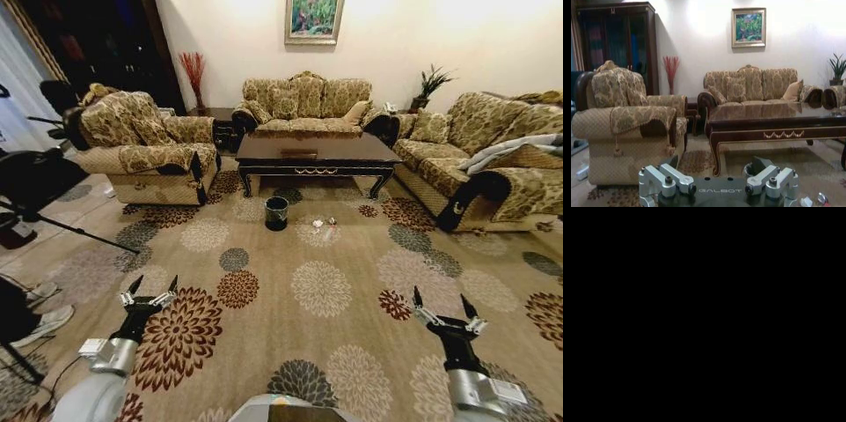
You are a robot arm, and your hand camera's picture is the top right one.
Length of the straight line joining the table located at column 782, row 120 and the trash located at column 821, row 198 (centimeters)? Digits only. 63.2
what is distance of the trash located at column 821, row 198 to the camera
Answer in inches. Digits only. 52.0
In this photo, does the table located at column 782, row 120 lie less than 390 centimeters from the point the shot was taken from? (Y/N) Y
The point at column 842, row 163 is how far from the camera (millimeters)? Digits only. 1752
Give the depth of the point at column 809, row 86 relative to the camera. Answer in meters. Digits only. 2.800
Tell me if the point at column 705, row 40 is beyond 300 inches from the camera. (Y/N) N
